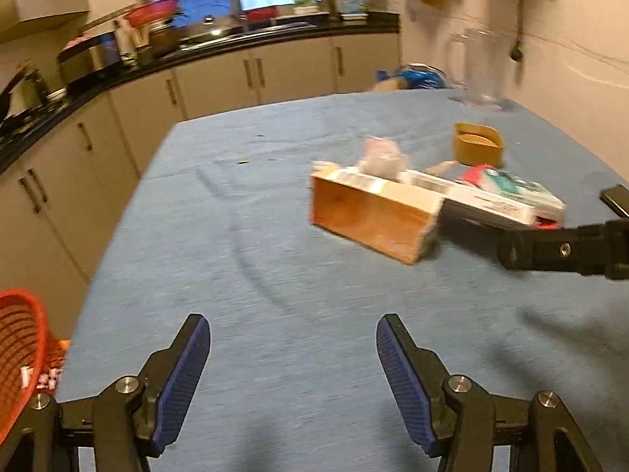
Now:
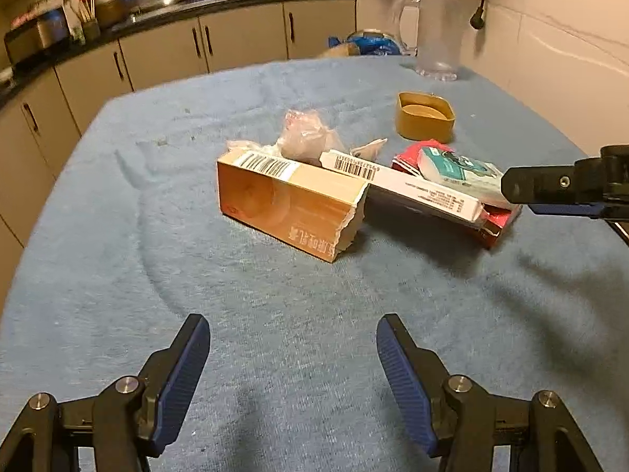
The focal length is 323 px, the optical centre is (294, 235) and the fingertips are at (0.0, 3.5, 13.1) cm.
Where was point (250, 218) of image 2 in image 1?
[339, 227]
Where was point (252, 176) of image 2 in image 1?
[344, 189]
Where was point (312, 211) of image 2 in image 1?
[397, 220]
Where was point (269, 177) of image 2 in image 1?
[360, 190]
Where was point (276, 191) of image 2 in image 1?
[365, 202]
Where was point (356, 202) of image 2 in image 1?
[434, 212]
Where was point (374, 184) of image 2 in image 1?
[447, 197]
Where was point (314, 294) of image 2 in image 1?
[398, 290]
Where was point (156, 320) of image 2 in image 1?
[257, 310]
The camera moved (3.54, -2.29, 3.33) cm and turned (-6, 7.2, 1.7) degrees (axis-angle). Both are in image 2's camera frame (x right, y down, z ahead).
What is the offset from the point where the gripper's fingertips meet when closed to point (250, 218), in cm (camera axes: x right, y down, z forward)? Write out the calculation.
Same point in image 1: (339, 227)
Lens distortion: small
Corrected for the turn = (339, 227) rotated by (6, -7.2, -1.7) degrees = (298, 192)
Parallax in x = 298 - 250 = 48 px
Pixels from centre = 298 - 294 = 4 px
Depth = (focal length · move right - pixels from centre · move ahead) / parallax = (323 · 3.54 - 4 · 3.33) / 48 = (1143.42 - 13.32) / 48 = 1130.1 / 48 = 23.5 cm
Right of the camera = (x - centre x) · depth / focal length = (250 - 294) · 23.5 / 323 = -3.2 cm
Down from the camera = (y - centre y) · depth / focal length = (218 - 235) · 23.5 / 323 = -1.2 cm
Offset = (right, down, depth) - fingertips = (-3.2, -1.2, 23.5) - (0.0, 3.5, 13.1) = (-3.2, -4.7, 10.4) cm
Between the fingers? no
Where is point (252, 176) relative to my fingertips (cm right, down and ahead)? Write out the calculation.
Same point in image 1: (344, 189)
Lens distortion: small
Corrected for the turn = (344, 189) rotated by (6, -7.2, -1.7) degrees = (302, 154)
Parallax in x = 302 - 252 = 50 px
Pixels from centre = 302 - 294 = 8 px
Depth = (focal length · move right - pixels from centre · move ahead) / parallax = (323 · 3.54 - 8 · 3.33) / 50 = (1143.42 - 26.64) / 50 = 1116.78 / 50 = 22.3 cm
Right of the camera ≈ -3.0 cm
Down from the camera ≈ -4.2 cm
Offset = (right, down, depth) - fingertips = (-3.0, -4.2, 22.3) - (0.0, 3.5, 13.1) = (-3.0, -7.7, 9.2) cm
Between the fingers? no
